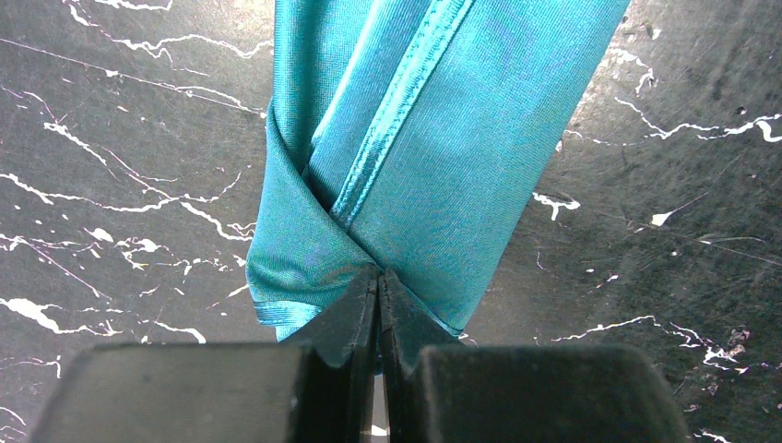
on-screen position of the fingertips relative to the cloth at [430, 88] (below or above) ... below
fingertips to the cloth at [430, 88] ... 2.7 inches
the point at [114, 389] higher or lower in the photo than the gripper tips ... lower
